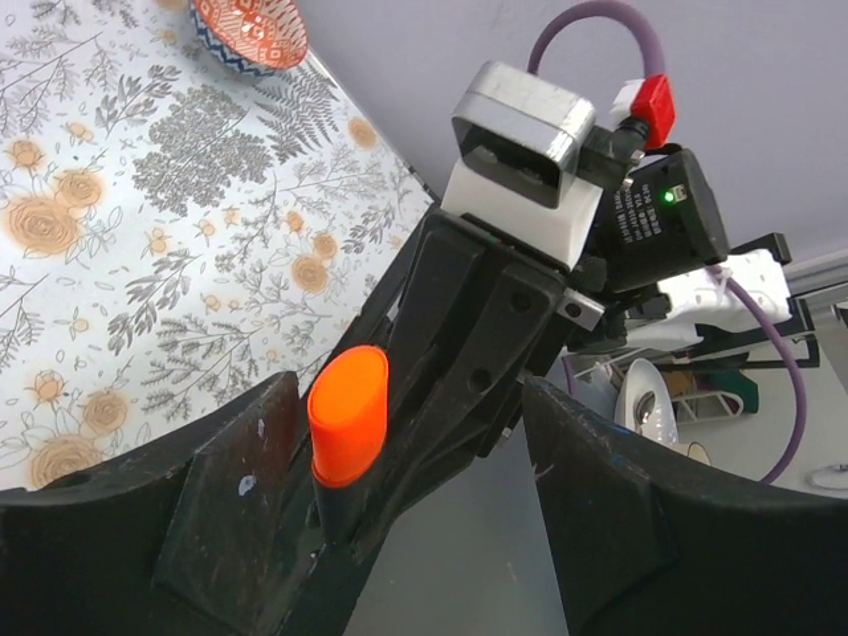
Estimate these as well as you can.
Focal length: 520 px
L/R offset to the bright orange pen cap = Left: 1.4 cm
